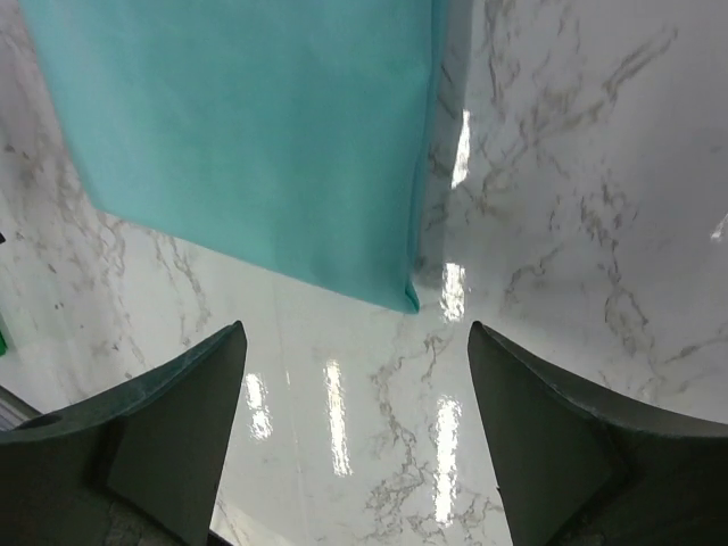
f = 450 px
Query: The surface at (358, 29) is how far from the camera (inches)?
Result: around 5.2 inches
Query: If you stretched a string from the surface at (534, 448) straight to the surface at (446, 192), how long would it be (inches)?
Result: around 3.5 inches
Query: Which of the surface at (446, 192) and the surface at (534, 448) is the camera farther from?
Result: the surface at (446, 192)
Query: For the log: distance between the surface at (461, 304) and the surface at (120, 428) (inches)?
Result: around 4.8 inches
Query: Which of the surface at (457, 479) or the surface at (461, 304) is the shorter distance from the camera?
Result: the surface at (461, 304)
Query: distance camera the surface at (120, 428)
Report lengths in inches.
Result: around 2.8 inches
